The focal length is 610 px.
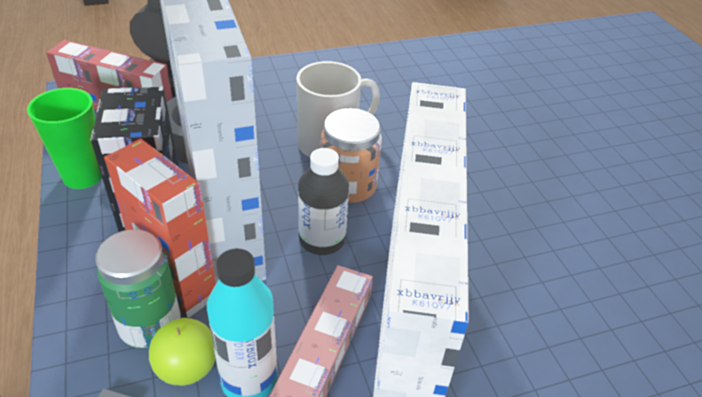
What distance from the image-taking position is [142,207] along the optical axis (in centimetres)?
58.1

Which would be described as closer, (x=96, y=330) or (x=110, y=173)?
(x=110, y=173)

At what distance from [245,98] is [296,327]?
261 millimetres

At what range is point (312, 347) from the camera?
1.965 ft

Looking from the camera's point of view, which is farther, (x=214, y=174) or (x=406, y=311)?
(x=214, y=174)

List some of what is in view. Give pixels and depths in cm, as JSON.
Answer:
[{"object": "box", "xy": [426, 255], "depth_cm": 45.9}, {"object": "bottle", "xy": [242, 329], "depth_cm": 50.9}, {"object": "cup", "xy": [67, 134], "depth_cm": 72.5}, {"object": "mug", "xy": [323, 105], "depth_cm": 79.4}]

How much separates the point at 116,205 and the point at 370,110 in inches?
14.84

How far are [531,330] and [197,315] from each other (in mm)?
363

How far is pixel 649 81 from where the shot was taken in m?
1.06

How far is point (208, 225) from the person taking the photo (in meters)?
0.61

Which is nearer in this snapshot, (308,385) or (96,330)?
(308,385)

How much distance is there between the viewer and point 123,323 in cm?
59.7

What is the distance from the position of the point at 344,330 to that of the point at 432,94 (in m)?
0.25

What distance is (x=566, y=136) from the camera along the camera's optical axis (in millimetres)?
930

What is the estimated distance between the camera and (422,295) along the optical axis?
0.43 meters

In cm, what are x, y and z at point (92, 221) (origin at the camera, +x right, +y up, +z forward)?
(-31.6, -2.8, 75.4)

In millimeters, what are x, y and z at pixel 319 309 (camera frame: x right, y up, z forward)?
(-32, -114, 632)

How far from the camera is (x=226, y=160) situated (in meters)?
0.57
